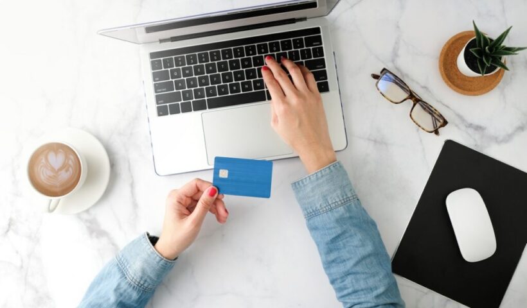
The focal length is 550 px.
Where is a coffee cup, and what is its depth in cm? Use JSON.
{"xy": [56, 171], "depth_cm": 83.9}
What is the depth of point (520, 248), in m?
0.846
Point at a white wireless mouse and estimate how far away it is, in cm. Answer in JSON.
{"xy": [471, 224], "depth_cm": 83.2}
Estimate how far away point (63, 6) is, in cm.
90.1
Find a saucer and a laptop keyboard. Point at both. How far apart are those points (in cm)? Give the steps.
Saucer: at (92, 175), depth ≈ 88.2 cm
Laptop keyboard: at (229, 70), depth ≈ 85.5 cm
Offset in the image plane ≈ 27.3 cm
Depth offset = 88.2 - 85.5 = 2.7 cm
Total distance = sqrt(offset in the image plane^2 + depth offset^2) = sqrt(27.3^2 + 2.7^2) = 27.4 cm
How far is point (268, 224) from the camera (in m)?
0.873
